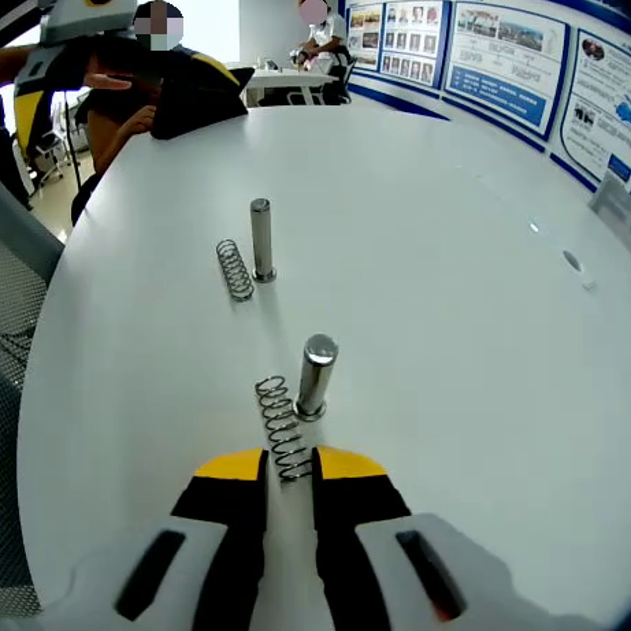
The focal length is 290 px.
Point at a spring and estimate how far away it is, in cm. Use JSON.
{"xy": [281, 422], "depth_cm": 13.3}
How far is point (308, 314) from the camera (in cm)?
17.8
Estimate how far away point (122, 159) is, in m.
0.392
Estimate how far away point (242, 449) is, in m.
0.125
